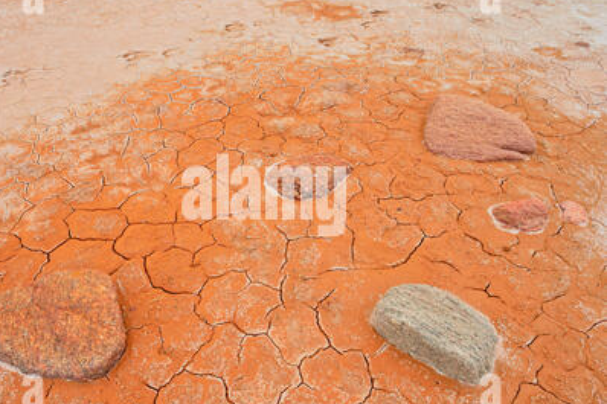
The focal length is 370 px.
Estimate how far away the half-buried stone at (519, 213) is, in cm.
212.7
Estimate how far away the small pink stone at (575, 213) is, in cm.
214.3
